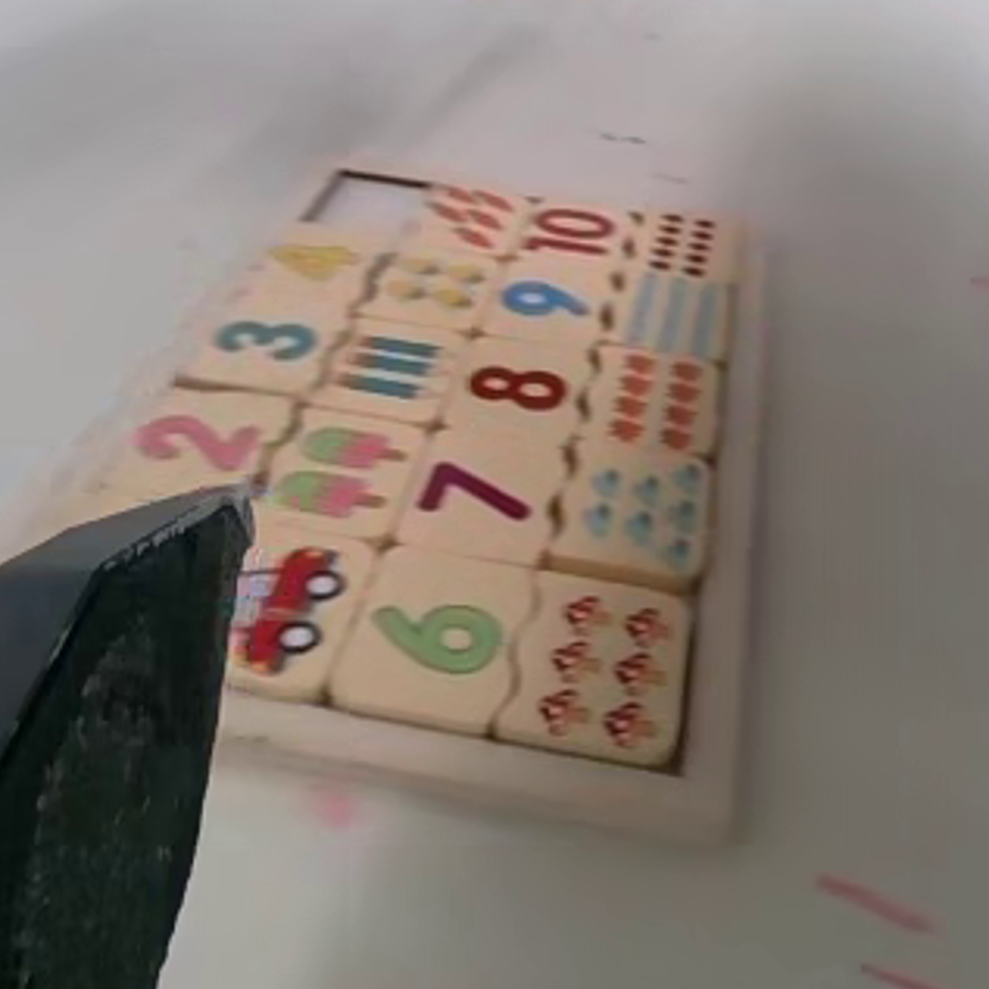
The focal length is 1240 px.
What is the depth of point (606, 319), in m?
0.288
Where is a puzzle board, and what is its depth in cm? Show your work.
Location: (482, 397)
Opposite edges: (94, 442), (749, 533)
Size in pixels = √((749 − 94)² + (533 − 442)²) = 661 px
Real size ≈ 12.7 cm
Depth = focal length × real size ÷ size in pixels = 1240 × 12.7 ÷ 661 = 23.8 cm
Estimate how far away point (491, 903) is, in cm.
16.9
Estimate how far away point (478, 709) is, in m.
0.191
